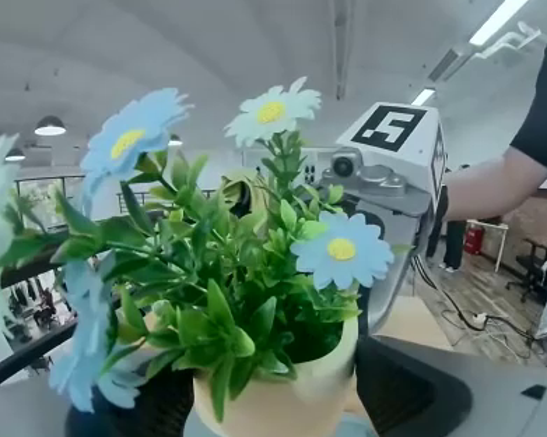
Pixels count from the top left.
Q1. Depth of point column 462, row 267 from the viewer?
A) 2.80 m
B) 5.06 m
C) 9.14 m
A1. A

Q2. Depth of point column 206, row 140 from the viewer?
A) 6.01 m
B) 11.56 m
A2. A

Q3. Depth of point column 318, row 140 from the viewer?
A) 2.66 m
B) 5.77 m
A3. B

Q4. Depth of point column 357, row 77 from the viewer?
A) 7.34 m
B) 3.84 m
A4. B

